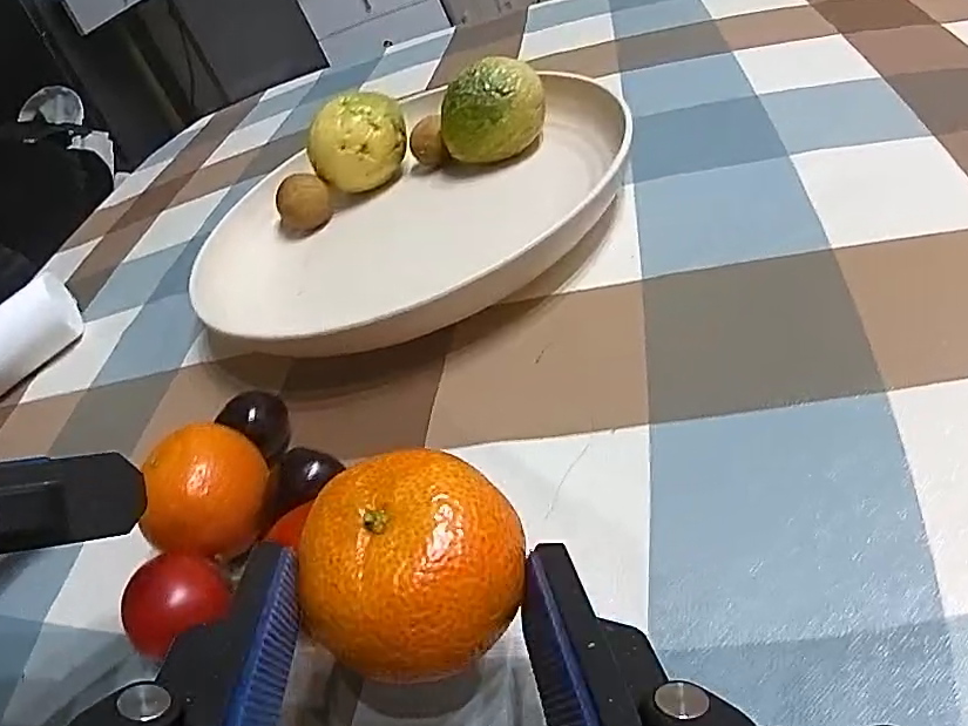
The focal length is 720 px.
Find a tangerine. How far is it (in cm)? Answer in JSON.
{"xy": [413, 563], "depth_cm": 10.8}
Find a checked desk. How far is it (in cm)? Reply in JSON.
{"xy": [904, 309], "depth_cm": 16.7}
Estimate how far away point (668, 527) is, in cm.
15.6
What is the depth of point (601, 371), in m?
0.201
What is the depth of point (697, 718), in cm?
7.3
